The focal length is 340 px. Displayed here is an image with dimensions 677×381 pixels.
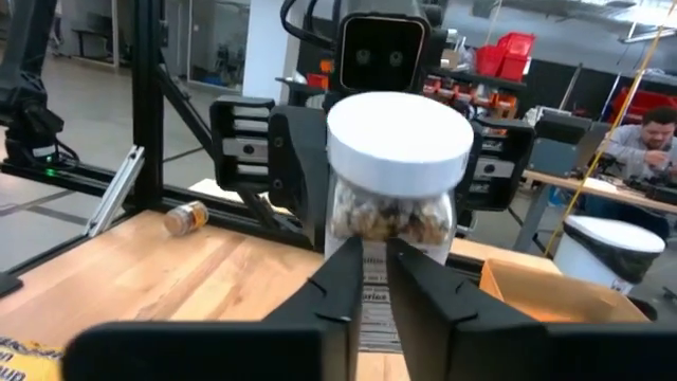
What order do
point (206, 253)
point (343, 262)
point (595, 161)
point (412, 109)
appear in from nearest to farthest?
point (343, 262) < point (412, 109) < point (206, 253) < point (595, 161)

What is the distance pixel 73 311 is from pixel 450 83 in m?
1.997

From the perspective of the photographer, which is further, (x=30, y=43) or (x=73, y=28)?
(x=73, y=28)

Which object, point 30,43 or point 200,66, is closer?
point 30,43

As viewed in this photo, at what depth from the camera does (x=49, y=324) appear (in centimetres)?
32.7

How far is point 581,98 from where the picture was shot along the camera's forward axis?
3.588 metres

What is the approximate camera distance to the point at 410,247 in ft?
0.314

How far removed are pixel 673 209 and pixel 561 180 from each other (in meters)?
0.574

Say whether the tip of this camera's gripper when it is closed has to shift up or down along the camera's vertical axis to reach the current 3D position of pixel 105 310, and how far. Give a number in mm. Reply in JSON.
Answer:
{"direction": "down", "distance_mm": 106}

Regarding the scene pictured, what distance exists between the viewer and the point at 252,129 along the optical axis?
0.197m

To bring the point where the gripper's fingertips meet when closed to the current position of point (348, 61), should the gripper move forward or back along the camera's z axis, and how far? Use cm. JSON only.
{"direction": "forward", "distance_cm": 8.2}

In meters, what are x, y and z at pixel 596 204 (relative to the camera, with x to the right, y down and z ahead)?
(1.594, 0.078, 2.102)

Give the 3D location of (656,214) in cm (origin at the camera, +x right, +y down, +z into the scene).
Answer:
(183.5, 12.8, 195.8)

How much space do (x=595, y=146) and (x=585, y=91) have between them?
2.289 metres

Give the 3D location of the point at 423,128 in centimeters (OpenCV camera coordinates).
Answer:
(2.5, -1.9, 10.4)

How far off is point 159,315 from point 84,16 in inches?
228.02

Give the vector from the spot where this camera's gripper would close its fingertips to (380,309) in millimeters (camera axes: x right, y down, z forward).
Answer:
(3, 22, 7)

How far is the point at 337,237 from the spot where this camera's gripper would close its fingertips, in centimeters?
1.2

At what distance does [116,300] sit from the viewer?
372mm

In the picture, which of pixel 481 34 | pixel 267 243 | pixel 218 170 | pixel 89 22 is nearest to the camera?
pixel 218 170

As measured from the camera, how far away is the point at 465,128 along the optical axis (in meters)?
0.106

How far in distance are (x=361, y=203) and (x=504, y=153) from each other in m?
0.134

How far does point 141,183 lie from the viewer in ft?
1.815

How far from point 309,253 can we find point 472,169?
38.2 centimetres

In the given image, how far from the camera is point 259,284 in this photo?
44.5cm

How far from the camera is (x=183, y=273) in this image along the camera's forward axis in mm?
435
